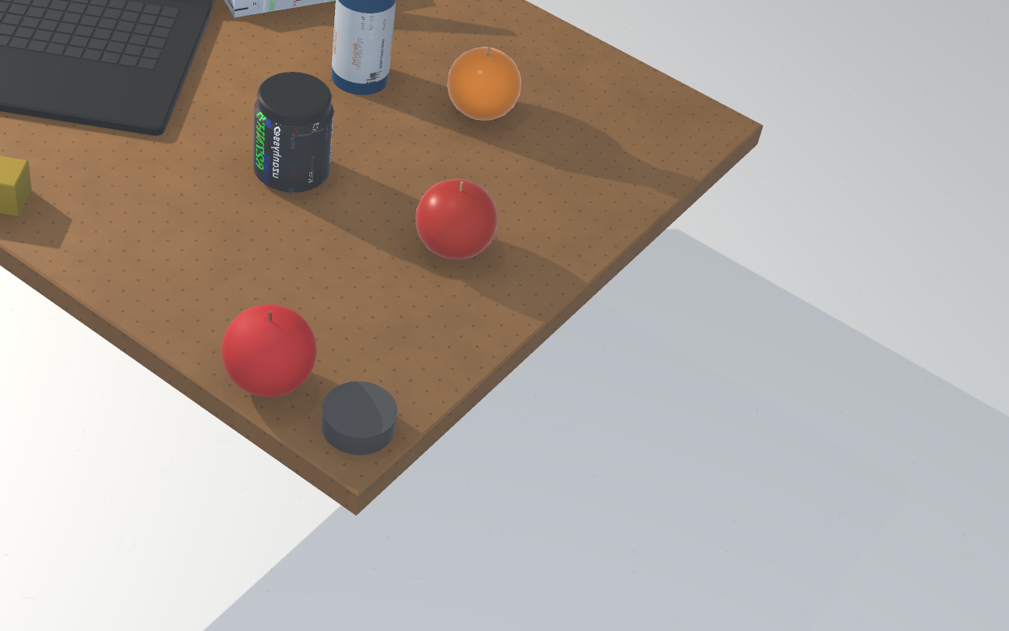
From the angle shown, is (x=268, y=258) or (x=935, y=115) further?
(x=935, y=115)

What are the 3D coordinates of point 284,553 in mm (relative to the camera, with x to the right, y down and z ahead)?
(-295, 320, 2069)

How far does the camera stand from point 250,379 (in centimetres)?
126.9

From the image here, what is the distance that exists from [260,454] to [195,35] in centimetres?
73.7

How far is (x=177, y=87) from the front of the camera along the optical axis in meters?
1.571

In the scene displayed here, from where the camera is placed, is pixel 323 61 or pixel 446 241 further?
pixel 323 61

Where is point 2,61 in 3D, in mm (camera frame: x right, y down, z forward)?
(-509, -257, 1562)

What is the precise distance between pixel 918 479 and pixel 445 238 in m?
1.164

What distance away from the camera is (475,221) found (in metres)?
1.414

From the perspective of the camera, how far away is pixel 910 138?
2913 millimetres

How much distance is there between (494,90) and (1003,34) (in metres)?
1.986

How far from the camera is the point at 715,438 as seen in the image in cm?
231.5

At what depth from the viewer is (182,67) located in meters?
1.593

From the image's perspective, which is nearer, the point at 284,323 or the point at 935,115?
the point at 284,323

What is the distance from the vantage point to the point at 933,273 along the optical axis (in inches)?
104.21

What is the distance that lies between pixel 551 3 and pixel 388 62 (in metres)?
1.521

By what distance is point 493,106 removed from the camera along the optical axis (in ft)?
5.170
